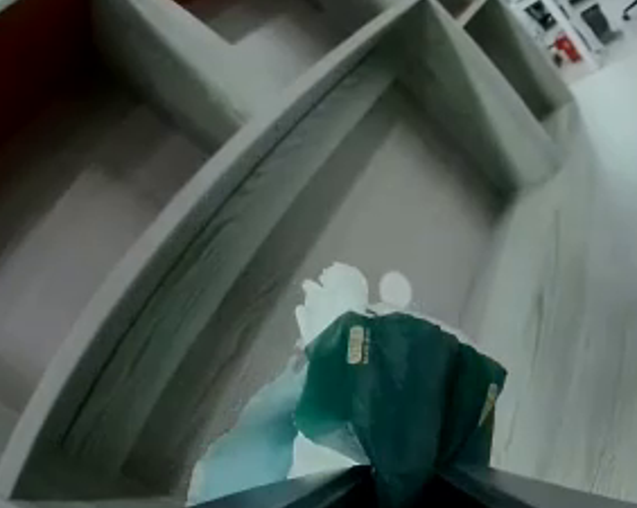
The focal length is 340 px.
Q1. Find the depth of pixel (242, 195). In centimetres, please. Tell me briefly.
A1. The range from the camera to pixel (242, 195) is 34.4 centimetres.

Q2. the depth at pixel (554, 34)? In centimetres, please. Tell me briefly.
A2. Looking through the camera, pixel (554, 34) is about 208.4 centimetres away.

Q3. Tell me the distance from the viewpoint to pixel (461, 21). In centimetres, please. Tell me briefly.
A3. Relative to the camera, pixel (461, 21) sits at a depth of 41.0 centimetres.

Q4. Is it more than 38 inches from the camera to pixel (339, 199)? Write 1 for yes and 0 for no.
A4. 0

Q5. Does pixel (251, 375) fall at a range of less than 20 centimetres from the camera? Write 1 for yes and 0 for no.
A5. 0

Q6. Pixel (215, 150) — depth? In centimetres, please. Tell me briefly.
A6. The z-distance from the camera to pixel (215, 150) is 35.2 centimetres.

